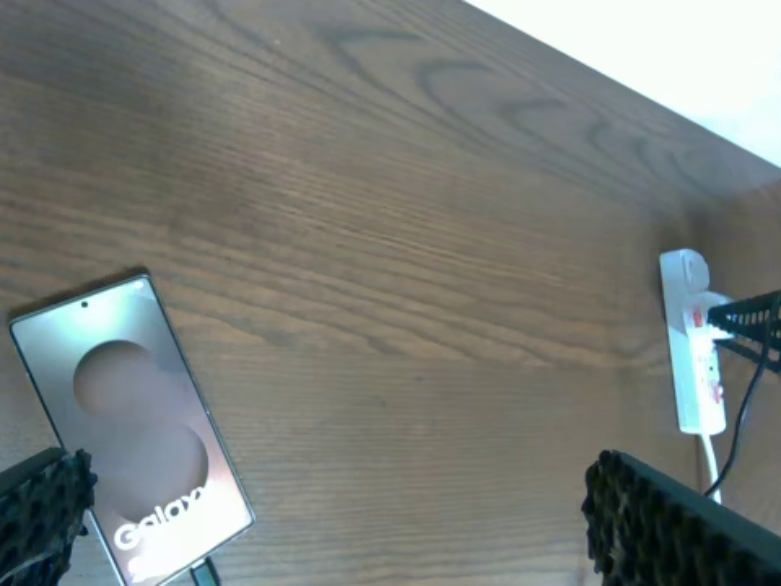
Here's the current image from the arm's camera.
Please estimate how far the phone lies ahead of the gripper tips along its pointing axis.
17 cm
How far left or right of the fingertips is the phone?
Left: 13 cm
